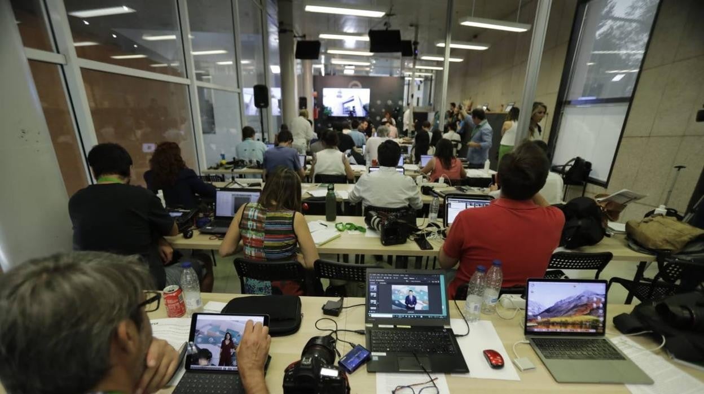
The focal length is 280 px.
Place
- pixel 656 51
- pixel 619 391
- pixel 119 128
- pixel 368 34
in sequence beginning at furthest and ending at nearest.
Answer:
pixel 368 34
pixel 656 51
pixel 119 128
pixel 619 391

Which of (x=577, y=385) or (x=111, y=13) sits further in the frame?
(x=111, y=13)

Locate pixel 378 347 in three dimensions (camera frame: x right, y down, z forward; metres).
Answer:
(0.11, 0.64, 1.19)

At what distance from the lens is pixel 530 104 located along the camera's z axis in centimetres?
331

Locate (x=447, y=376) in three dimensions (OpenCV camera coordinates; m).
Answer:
(0.37, 0.69, 1.08)

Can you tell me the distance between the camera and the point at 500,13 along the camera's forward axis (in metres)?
7.66

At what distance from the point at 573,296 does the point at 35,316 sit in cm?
177

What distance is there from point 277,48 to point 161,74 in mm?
6156

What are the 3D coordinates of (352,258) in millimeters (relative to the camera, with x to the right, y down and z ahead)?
(4, 818, 3721)

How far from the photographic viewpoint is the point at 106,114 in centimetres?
292

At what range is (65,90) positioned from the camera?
2.42 meters

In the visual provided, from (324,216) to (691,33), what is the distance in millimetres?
4973

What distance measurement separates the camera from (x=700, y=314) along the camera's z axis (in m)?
1.13

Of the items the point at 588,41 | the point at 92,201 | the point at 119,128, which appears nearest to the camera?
the point at 92,201

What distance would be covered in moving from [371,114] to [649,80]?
11.2m

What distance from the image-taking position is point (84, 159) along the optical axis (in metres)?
2.57

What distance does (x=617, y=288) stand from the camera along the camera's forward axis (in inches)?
119

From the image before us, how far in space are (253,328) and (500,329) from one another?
3.67 ft

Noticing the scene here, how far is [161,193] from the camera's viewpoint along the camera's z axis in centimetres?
323

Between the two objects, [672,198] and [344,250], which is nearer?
[344,250]

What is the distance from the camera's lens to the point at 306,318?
137 centimetres

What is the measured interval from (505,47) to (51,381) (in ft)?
33.7

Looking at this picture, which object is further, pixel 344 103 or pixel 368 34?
pixel 344 103
